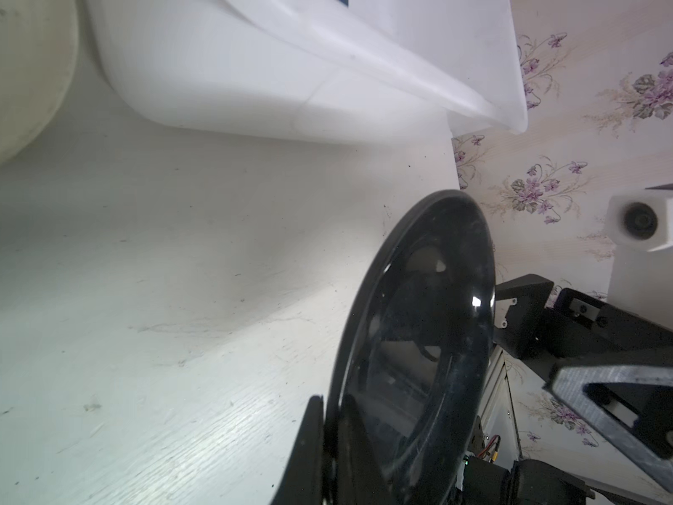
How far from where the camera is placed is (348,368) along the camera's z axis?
8.6cm

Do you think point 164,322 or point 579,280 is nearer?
point 164,322

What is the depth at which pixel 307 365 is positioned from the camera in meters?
0.252

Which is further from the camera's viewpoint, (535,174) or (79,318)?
(535,174)

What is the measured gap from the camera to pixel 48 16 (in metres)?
0.142

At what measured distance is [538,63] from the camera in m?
0.523

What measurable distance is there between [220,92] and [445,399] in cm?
20.7

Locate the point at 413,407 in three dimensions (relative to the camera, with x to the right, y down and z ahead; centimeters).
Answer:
(4.4, 8.2, 16.2)

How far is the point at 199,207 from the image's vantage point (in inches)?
7.64

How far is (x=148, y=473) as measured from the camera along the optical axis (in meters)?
0.163

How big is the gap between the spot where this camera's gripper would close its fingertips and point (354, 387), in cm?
2.9

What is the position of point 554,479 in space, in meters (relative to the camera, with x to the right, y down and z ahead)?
(0.275, 0.267, 0.363)

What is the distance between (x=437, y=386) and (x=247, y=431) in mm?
139

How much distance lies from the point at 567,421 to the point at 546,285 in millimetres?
624

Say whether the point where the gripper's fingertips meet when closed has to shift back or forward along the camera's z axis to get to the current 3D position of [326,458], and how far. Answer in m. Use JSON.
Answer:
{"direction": "back", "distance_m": 0.019}

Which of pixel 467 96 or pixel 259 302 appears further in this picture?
pixel 259 302

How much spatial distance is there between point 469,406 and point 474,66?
370 millimetres

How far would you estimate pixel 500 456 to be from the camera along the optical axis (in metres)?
0.603

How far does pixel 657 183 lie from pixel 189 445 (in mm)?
716

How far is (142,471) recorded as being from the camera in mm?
161

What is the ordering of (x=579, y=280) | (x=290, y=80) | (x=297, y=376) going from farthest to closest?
(x=579, y=280), (x=297, y=376), (x=290, y=80)

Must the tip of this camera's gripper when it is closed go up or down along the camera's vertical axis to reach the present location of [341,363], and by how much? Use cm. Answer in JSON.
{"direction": "up", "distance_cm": 1.8}

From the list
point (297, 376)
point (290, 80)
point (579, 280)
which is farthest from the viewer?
point (579, 280)

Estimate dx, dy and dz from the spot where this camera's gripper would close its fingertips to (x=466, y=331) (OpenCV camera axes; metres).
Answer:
(0.083, -0.004, 0.082)

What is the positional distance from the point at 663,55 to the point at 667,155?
0.141 metres

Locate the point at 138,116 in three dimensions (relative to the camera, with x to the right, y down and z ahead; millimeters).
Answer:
(-122, -79, 172)

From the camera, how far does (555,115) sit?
0.525 meters
